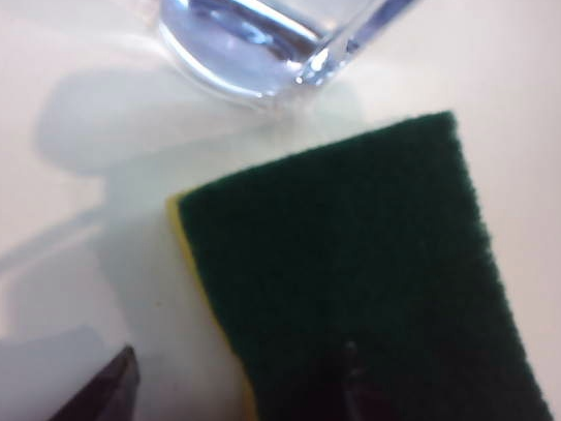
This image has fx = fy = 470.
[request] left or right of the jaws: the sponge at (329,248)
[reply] right
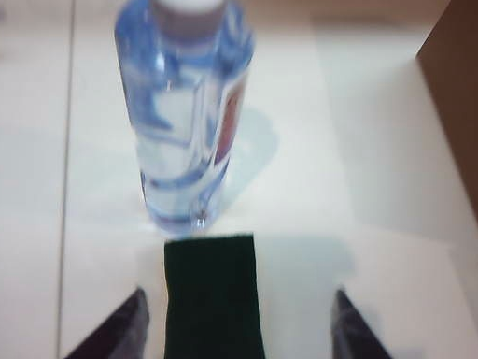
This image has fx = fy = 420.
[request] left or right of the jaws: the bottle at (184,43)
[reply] left
